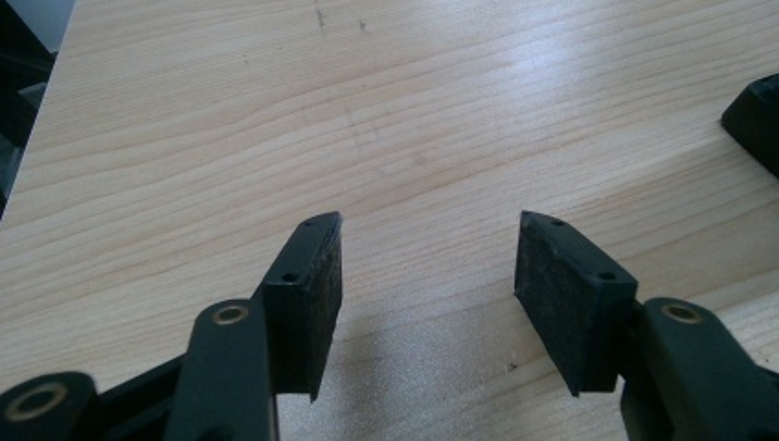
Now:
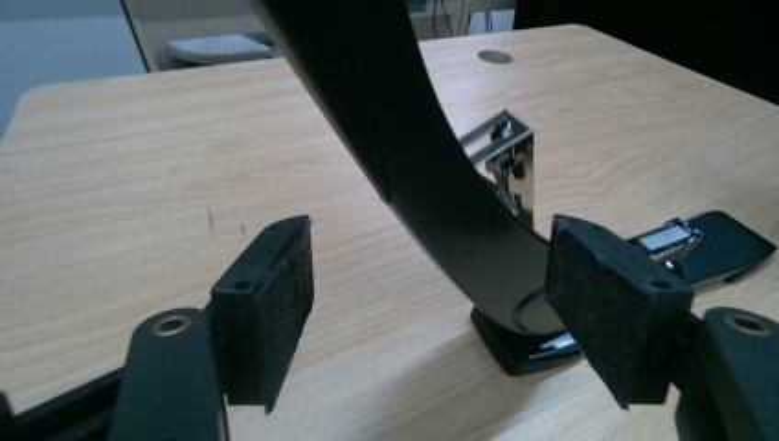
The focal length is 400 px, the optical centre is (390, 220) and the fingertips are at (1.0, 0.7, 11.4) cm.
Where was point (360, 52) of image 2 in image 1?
out of view
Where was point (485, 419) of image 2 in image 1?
[770, 262]
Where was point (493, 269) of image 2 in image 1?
out of view
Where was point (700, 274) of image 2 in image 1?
out of view
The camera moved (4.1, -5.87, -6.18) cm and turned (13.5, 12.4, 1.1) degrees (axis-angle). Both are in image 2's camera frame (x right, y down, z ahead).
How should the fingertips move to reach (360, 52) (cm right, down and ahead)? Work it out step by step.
Same point in image 1: out of view, so can't triangulate
Estimated depth ≈ 7.8 cm
Right of the camera = (x − centre x) × depth ÷ focal length = (360 − 390) × 7.8 ÷ 400 = -0.6 cm
Down from the camera = (y − centre y) × depth ÷ focal length = (52 − 220) × 7.8 ÷ 400 = -3.3 cm
From the fingertips = (right, down, depth) − fingertips = (-0.6, -3.3, 7.8) − (1.0, 0.7, 11.4) = (-1.6, -4.0, -3.6) cm
Between the fingers? no
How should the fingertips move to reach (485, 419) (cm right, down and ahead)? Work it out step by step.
Same point in image 1: (770, 262)
Lens distortion: small
Without the rotation = (770, 262) rotated by (-13.5, -12.4, -1.1) degrees = (646, 341)
Parallax in x = 646 − 485 = 161 px
Pixels from centre = 646 − 390 = 256 px
Depth = (focal length × move right − pixels from centre × move ahead) ÷ parallax = (400 × 4.1 − 256 × (-6.18)) ÷ 161 = (1640 − (-1582.08)) ÷ 161 = 3222.08 ÷ 161 = 20.0 cm
Right of the camera ≈ 4.8 cm
Down from the camera ≈ 10.1 cm
From the fingertips = (right, down, depth) − fingertips = (4.8, 10.1, 20.0) − (1.0, 0.7, 11.4) = (3.8, 9.4, 8.6) cm
Between the fingers? no
